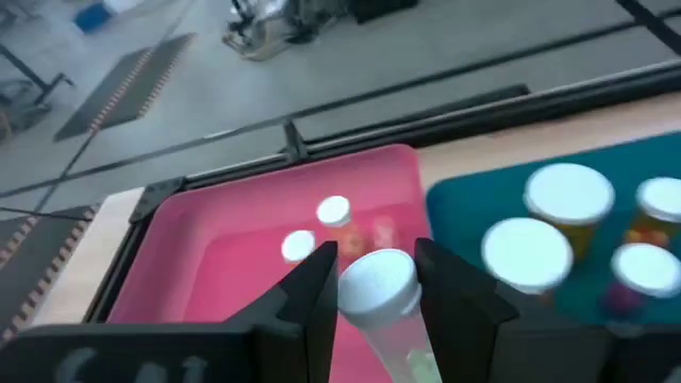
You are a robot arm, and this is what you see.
(1) I need the depth offset of the spot at pixel (88, 145) relative to the spot at pixel (649, 52), please.
Solution: 4.3ft
(2) So how far away from us is the spot at pixel (138, 307) in this picture?
Solution: 1.0ft
(3) Let me know the depth of the white cap at (375, 285).
Solution: 0.3ft
(4) How far does the spot at pixel (649, 52) sit from the white cap at (375, 285)?
Solution: 6.6ft
